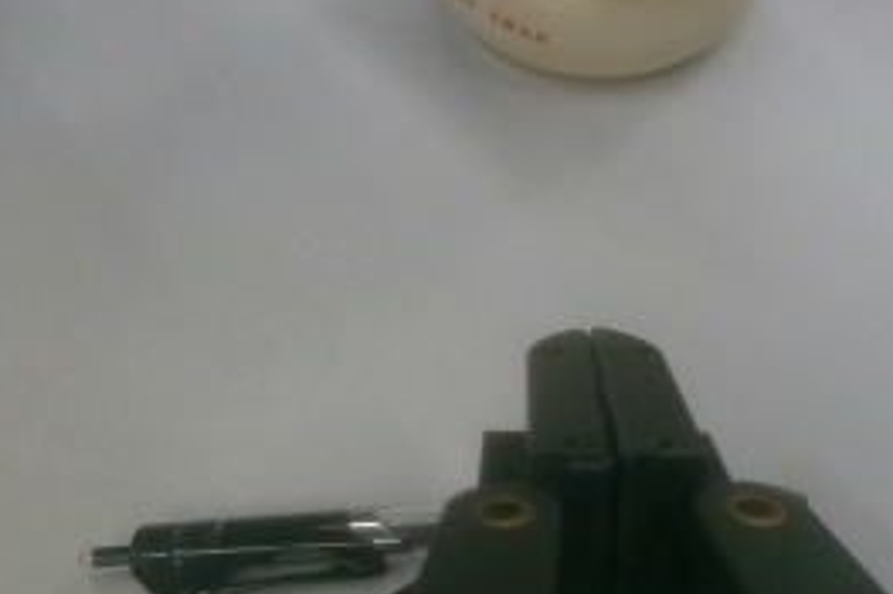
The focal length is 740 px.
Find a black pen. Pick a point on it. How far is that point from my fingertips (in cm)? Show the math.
Where the fingertips would meet: pixel (580, 382), depth ≈ 11.2 cm
Black pen: pixel (195, 561), depth ≈ 14.6 cm
Ahead = object depth - fingertip depth = 14.6 - 11.2 = 3.4 cm
Right of the fingertips ≈ -7.3 cm
Down from the fingertips ≈ 3.8 cm
Total distance = √(ahead² + right² + down²) = √(3.4² + (-7.3)² + 3.8²) = 8.9 cm
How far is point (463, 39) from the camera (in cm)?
22.7
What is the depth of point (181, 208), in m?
0.20
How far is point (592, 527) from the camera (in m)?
0.08
